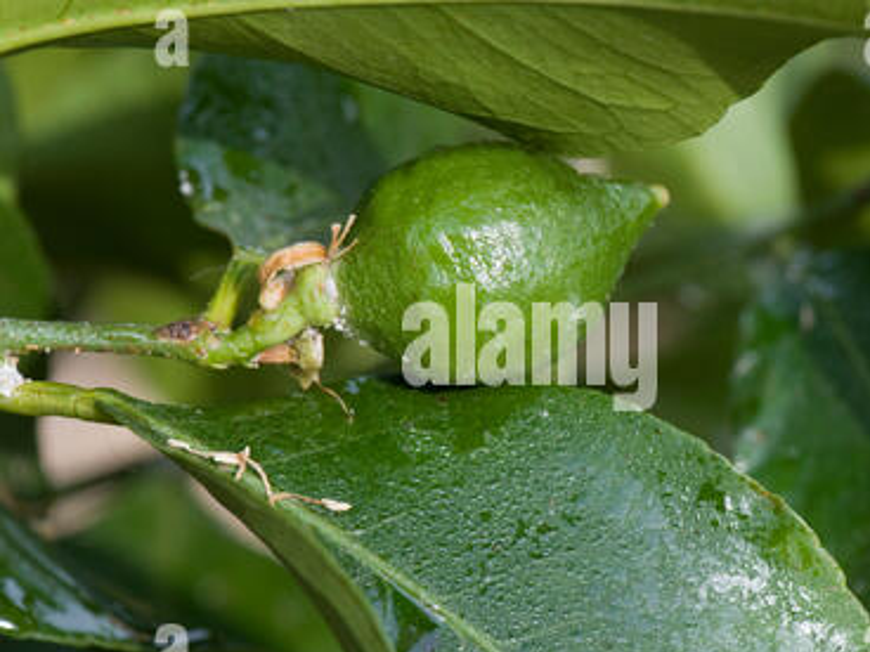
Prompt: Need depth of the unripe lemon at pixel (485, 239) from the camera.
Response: Roughly 21.2 centimetres.

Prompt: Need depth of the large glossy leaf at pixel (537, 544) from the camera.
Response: Roughly 21.1 centimetres.

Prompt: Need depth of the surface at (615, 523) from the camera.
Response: Roughly 21.3 centimetres.

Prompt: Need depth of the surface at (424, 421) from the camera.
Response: Roughly 21.9 centimetres.

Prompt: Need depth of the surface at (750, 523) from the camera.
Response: Roughly 21.2 centimetres.

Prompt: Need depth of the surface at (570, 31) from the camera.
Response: Roughly 20.7 centimetres.

